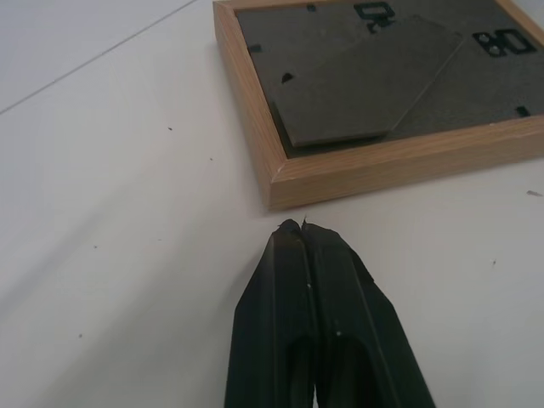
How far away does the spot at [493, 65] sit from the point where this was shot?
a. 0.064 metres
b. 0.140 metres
b.
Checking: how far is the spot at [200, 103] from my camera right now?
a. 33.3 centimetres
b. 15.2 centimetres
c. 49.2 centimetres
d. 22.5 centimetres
b.
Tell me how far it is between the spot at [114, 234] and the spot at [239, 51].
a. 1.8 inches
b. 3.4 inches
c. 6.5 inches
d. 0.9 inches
b.
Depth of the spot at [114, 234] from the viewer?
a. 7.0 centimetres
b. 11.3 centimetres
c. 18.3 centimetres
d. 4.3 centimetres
b.
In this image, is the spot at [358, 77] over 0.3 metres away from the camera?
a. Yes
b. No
b.
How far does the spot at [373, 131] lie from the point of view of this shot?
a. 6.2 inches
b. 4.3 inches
b.
